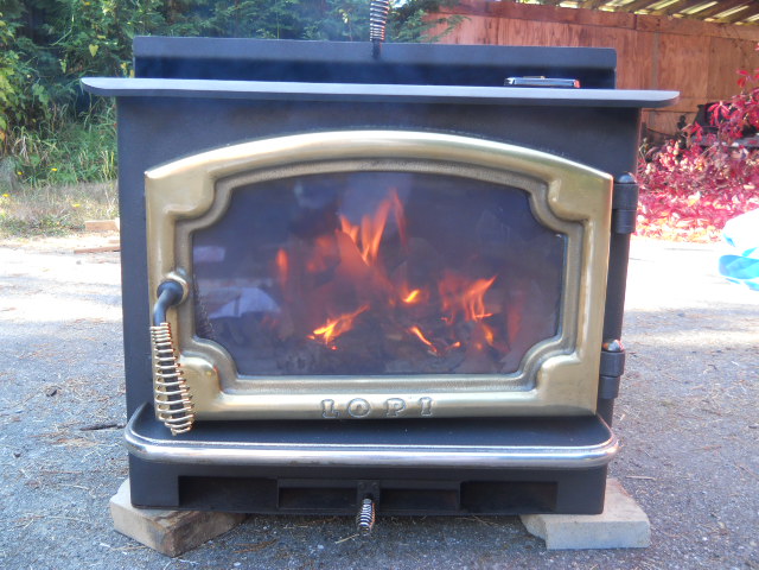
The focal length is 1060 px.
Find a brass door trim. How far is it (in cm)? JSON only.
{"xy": [388, 394], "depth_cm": 125.0}
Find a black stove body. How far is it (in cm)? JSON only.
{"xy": [369, 100], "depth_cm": 119.4}
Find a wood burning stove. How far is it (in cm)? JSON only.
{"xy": [374, 276], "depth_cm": 127.7}
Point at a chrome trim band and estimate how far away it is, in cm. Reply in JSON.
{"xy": [367, 453], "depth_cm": 119.9}
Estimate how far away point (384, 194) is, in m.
1.247
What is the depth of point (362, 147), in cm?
120.2
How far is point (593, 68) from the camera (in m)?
1.316
